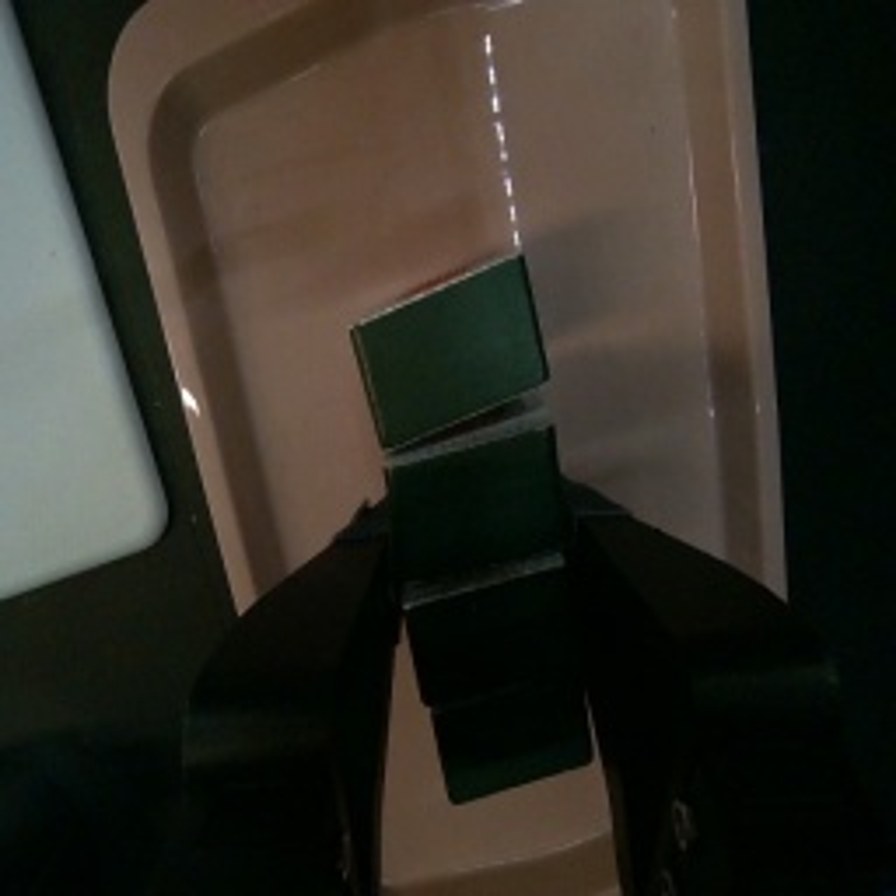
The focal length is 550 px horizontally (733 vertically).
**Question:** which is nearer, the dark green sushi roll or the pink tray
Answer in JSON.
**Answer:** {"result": "dark green sushi roll"}

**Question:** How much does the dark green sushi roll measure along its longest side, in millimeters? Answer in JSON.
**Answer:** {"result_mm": 34}

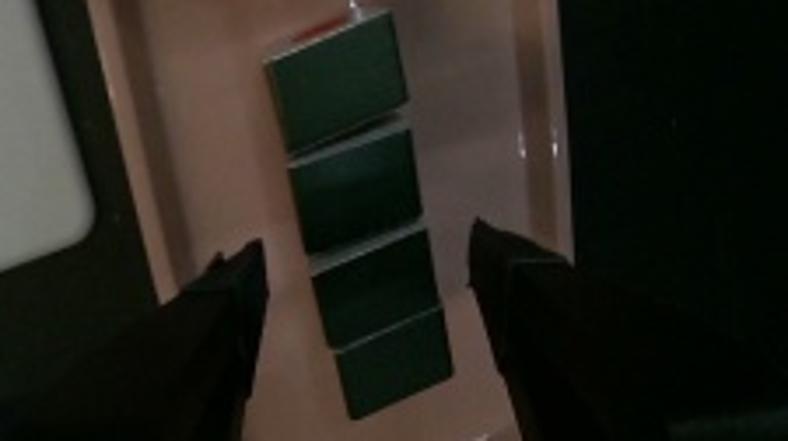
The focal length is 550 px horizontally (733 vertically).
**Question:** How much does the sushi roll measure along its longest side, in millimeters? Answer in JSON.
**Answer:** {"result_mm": 34}

